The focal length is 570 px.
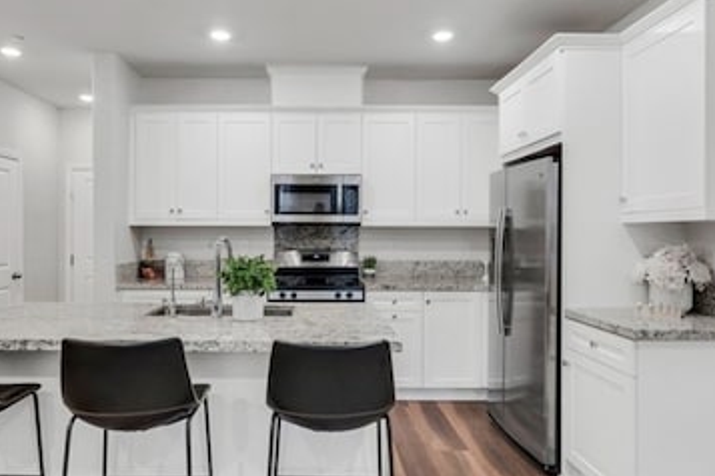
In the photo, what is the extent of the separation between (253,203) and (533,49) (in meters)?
2.52

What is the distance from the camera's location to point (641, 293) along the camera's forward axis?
10.9ft

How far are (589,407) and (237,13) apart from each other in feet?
9.96

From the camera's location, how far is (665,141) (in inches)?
112

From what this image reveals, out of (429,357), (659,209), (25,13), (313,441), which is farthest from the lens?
(429,357)

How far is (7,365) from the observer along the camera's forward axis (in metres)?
2.38

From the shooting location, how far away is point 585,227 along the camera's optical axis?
3301 mm

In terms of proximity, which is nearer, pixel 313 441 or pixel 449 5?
pixel 313 441

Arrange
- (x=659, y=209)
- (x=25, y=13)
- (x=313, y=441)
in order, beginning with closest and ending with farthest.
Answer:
(x=313, y=441)
(x=659, y=209)
(x=25, y=13)

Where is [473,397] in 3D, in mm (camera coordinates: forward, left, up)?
(4743, -915, -1281)

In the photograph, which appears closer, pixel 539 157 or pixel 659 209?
pixel 659 209

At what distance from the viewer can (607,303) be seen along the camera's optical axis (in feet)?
10.9

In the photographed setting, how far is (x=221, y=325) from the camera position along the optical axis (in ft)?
8.08

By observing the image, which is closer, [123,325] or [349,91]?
[123,325]

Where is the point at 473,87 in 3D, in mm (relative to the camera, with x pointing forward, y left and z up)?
(5326, -1035, 1384)

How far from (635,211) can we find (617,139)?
451mm

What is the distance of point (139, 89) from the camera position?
4.98 meters

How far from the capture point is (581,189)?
329cm

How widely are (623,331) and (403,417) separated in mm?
2039

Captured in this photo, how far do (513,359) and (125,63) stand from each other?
12.3 feet

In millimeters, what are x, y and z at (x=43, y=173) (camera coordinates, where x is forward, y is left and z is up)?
(5704, 3276, 679)

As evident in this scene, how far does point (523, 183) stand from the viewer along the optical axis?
3624mm

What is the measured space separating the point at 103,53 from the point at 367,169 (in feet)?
7.58
